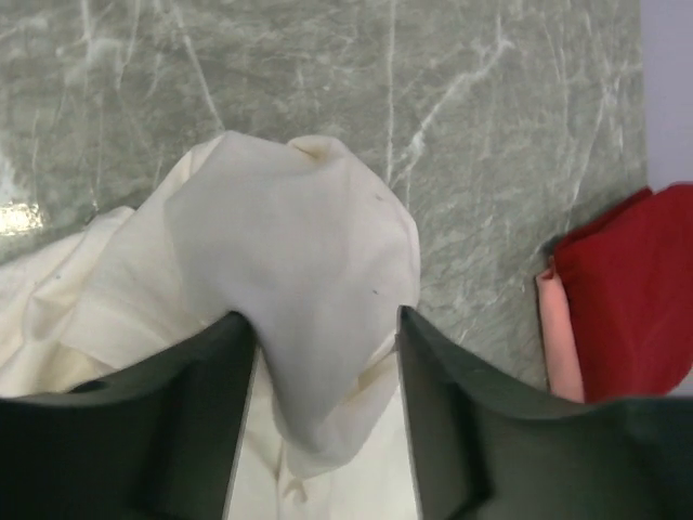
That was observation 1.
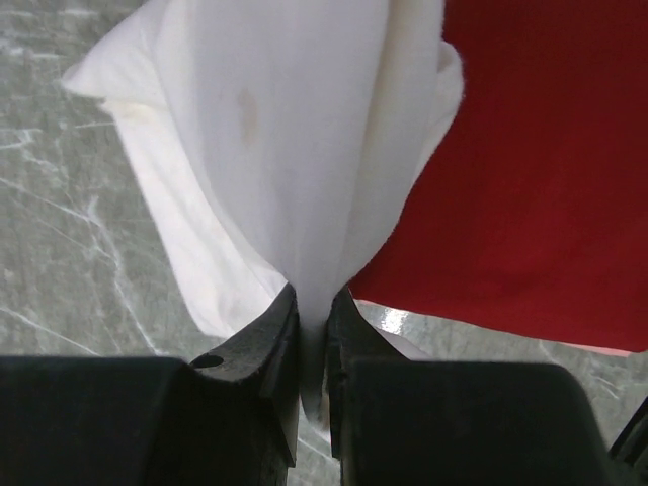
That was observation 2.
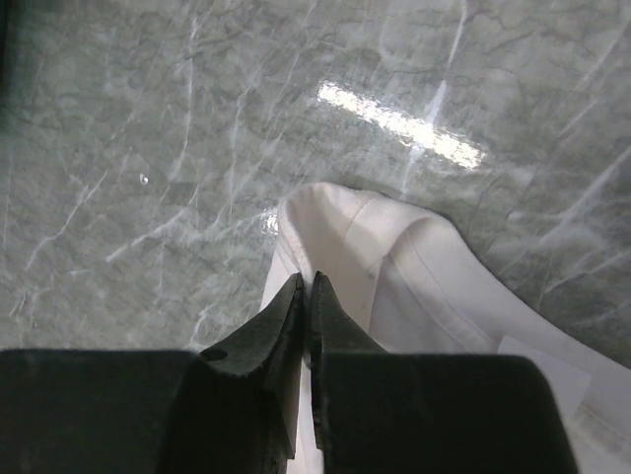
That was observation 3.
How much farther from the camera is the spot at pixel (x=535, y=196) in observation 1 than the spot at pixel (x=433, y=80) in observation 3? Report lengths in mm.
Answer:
268 mm
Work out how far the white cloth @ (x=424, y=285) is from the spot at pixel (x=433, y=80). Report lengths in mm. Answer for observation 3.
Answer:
80 mm
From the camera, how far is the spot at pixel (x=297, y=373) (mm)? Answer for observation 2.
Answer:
117 mm
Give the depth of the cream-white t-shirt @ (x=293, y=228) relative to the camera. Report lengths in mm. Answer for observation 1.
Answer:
181 mm
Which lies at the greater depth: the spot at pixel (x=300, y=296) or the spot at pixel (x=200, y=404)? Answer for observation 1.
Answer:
the spot at pixel (x=300, y=296)
